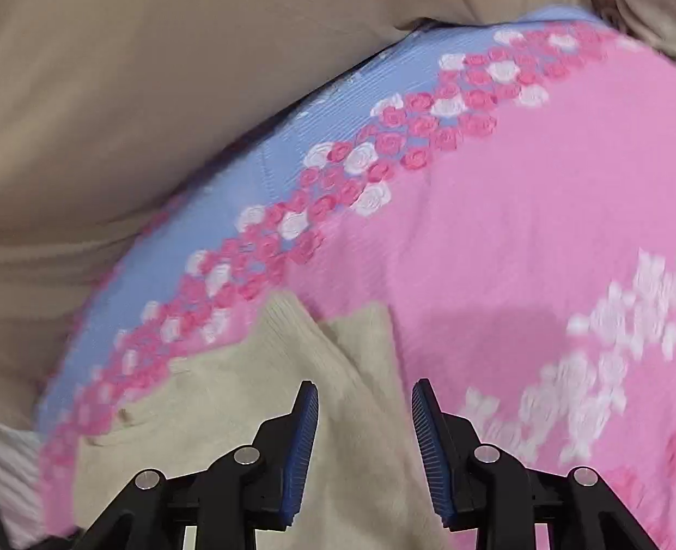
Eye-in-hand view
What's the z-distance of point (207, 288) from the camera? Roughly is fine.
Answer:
0.38 meters
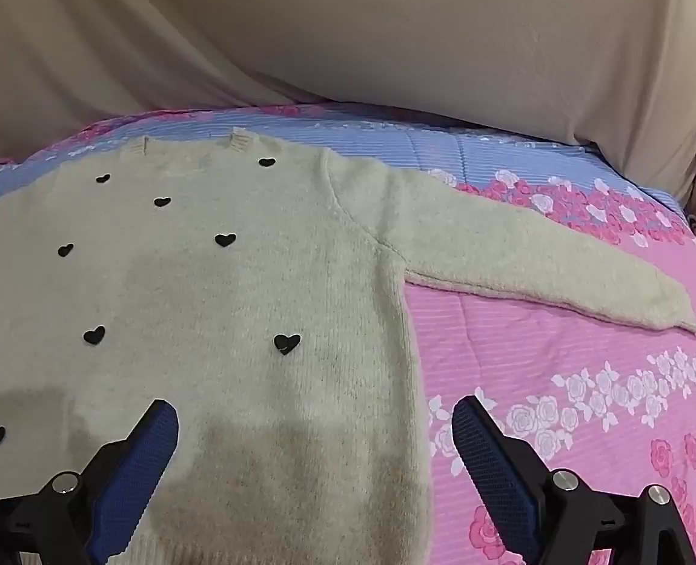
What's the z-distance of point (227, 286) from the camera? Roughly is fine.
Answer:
0.30 meters
